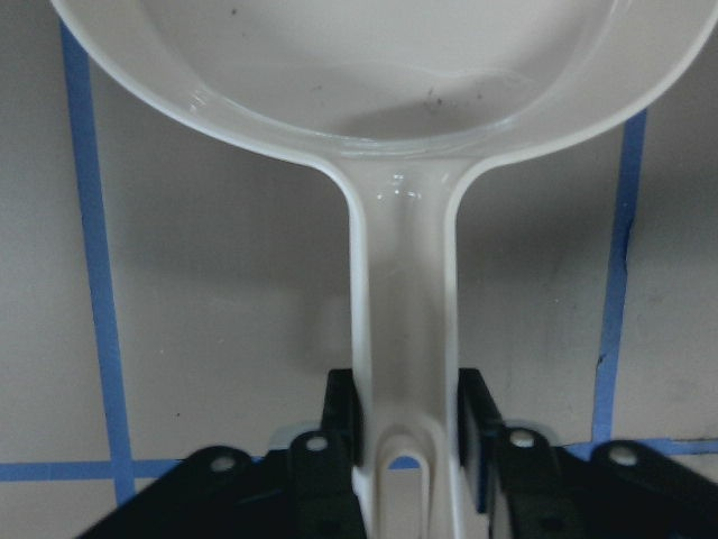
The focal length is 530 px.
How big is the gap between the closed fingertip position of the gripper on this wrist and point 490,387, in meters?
0.11

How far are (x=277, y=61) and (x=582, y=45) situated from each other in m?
0.12

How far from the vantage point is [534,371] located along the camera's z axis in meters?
0.26

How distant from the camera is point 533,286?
246 millimetres

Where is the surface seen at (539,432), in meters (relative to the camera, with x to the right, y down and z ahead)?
(0.036, 0.035, 0.111)

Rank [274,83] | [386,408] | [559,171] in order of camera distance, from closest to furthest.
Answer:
[386,408] → [274,83] → [559,171]

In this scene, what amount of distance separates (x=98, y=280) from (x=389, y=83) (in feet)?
0.50

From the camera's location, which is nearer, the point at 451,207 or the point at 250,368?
the point at 451,207

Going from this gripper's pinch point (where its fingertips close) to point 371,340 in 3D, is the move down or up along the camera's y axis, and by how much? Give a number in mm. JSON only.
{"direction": "up", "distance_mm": 18}

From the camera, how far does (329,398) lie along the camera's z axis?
0.14 meters

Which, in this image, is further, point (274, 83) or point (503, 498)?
point (274, 83)

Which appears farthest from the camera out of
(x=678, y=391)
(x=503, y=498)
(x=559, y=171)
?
(x=678, y=391)

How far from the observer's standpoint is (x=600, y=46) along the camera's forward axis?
7.73 inches

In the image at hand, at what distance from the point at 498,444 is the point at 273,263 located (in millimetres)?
149

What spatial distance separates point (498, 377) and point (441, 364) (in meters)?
0.12

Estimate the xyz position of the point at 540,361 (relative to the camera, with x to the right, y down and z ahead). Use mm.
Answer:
(84, 45, 255)

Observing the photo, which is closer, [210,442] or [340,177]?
[340,177]

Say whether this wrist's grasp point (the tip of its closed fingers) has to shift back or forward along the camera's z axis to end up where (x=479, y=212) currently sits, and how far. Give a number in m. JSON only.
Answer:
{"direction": "forward", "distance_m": 0.077}

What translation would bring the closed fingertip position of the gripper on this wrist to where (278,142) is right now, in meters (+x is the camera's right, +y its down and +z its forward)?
(-0.041, -0.080, 0.013)

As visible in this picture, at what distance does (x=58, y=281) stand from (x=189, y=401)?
79mm

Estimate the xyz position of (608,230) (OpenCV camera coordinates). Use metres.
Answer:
(0.111, -0.017, 0.242)

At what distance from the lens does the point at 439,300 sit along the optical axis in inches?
5.84

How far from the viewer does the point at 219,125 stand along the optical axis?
0.17 metres

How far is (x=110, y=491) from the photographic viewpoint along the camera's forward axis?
25.5 cm

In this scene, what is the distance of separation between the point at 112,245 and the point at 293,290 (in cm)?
8.1

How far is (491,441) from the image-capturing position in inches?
4.55

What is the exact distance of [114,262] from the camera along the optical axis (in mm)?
231
